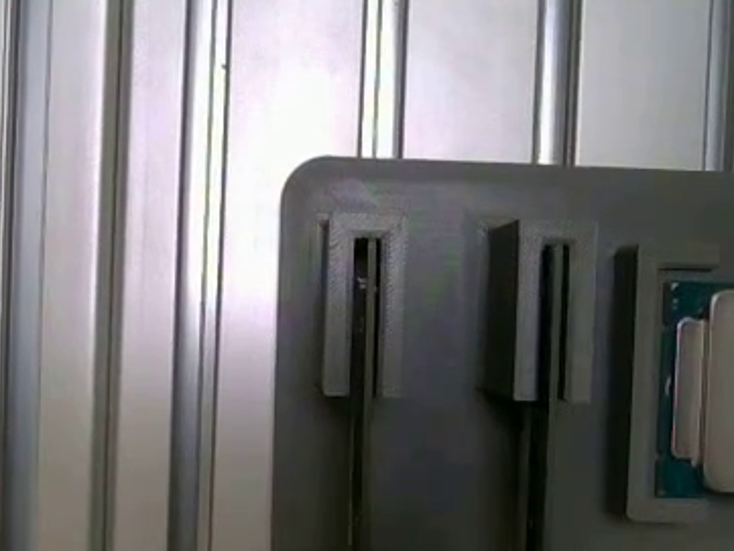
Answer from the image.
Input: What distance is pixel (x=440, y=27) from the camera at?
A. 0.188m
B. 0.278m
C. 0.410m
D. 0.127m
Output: A
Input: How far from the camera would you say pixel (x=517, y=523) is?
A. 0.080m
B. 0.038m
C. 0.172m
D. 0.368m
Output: C
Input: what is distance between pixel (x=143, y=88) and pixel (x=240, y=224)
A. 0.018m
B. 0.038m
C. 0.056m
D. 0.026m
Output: B
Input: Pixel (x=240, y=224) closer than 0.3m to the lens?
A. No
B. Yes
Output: B
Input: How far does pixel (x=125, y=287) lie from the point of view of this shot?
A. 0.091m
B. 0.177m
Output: B
